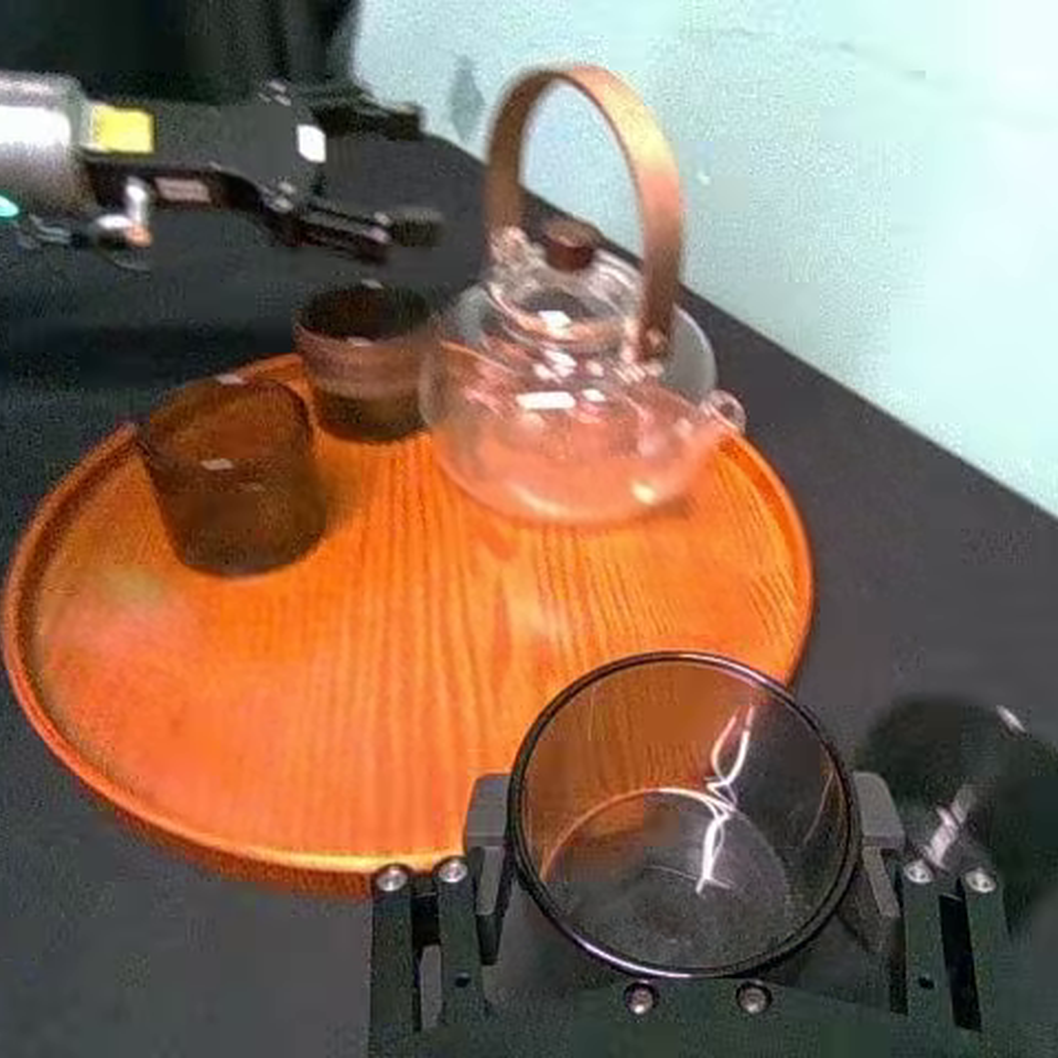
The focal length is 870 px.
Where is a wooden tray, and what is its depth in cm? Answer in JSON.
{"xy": [426, 664], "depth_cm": 33.8}
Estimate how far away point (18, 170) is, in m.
0.358
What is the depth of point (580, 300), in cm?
37.7
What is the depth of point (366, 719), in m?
0.316
